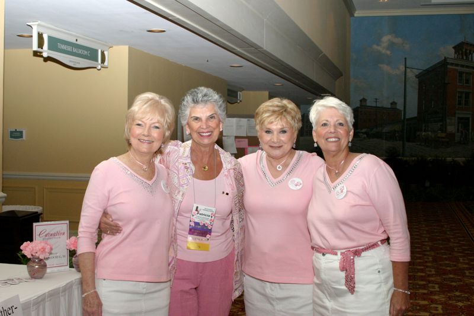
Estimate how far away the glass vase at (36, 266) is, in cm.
276.8
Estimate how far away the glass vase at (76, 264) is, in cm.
275.0
